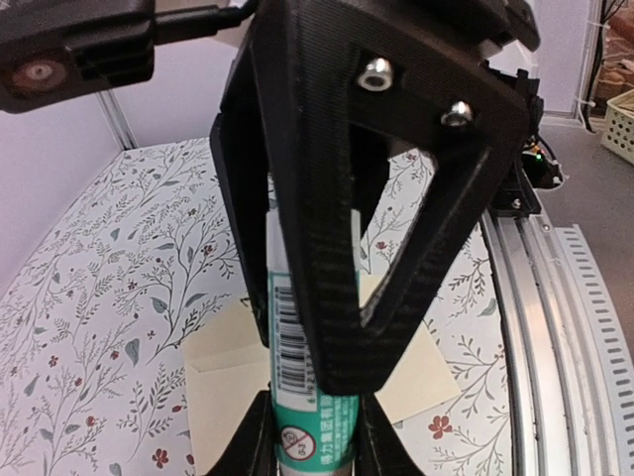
Measured from the camera, the point at (94, 239) is 45.8 cm away.
The image puts the point at (283, 334) at a depth of 7.4 cm.
Seen from the camera, the point at (228, 23) lies at a depth of 7.2 cm.
